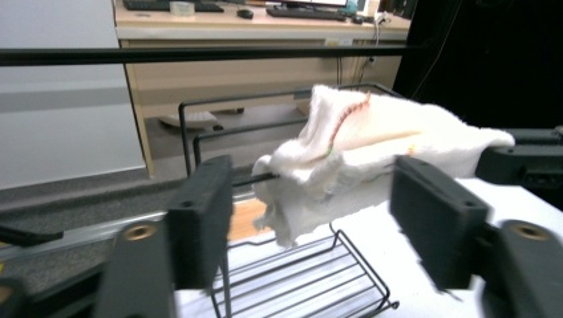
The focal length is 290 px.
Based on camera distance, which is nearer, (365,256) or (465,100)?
(365,256)

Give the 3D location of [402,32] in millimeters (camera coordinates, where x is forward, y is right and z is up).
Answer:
(1631, 688, 724)

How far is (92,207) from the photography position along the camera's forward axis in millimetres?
1253

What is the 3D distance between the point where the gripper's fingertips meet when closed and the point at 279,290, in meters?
0.319

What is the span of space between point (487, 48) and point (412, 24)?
1.294ft

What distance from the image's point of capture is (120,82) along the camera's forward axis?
45.37 inches

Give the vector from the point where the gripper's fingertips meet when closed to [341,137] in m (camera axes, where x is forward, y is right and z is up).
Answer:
(0.051, 0.024, 0.020)

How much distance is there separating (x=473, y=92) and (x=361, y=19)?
70.3cm

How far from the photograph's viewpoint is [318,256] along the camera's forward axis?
434 mm

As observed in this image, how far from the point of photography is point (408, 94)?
1494 mm

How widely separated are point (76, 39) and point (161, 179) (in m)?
0.697

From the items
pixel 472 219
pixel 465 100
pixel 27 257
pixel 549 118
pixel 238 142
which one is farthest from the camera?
pixel 238 142

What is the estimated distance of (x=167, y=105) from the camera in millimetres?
1325

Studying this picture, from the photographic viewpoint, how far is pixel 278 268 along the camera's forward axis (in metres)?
0.411

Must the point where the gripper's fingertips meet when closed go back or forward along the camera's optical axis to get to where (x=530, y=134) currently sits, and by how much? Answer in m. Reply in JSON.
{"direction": "forward", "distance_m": 0.056}

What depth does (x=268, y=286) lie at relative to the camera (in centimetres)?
38.6

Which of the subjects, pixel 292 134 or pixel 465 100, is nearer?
pixel 465 100

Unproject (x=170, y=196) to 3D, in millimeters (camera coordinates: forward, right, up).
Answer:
(1359, -526, -178)

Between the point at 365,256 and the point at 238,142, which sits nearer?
the point at 365,256

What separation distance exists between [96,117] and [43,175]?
34.7cm

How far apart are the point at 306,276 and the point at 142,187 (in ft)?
3.970

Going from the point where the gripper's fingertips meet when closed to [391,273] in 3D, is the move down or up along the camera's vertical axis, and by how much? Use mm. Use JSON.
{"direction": "down", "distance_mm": 161}

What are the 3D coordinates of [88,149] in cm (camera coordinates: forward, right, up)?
(123.3, -83.5, 4.4)

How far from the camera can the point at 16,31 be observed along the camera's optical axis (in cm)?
93.1

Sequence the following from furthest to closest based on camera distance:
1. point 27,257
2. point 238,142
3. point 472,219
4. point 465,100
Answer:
point 238,142 → point 465,100 → point 27,257 → point 472,219

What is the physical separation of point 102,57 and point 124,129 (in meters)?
0.491

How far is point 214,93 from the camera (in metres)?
1.394
